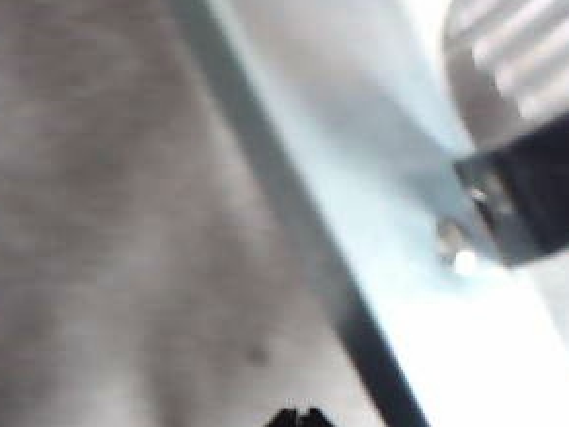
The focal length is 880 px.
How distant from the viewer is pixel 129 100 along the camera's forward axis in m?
0.140

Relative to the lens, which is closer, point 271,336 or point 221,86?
point 221,86

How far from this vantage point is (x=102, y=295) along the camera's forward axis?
0.138 metres

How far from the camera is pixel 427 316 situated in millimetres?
143

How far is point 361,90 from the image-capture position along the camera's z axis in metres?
0.145

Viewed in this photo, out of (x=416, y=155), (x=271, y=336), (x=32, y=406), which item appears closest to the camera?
(x=32, y=406)

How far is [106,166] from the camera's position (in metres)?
0.137

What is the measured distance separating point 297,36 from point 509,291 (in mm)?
63

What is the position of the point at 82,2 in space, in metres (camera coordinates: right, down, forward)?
(-0.029, -0.031, 0.131)

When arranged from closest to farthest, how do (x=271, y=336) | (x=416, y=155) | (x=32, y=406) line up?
(x=32, y=406) → (x=416, y=155) → (x=271, y=336)

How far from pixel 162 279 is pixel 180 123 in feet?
0.086

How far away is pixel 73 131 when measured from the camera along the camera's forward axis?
13.1 centimetres

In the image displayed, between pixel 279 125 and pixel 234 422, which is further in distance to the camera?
pixel 234 422

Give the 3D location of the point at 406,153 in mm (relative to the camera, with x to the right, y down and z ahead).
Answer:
(21, -10, 149)

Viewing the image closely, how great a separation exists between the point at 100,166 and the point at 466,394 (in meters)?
0.071

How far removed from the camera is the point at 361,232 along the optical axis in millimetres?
136

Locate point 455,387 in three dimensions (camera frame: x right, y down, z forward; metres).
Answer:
(0.028, 0.029, 0.145)

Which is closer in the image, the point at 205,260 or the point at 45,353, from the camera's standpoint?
the point at 45,353

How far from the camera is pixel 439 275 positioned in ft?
0.485

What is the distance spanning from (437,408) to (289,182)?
4.4 cm

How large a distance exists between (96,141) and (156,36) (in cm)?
2.1

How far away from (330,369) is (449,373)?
48 millimetres

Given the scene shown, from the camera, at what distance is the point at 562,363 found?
17.2 cm
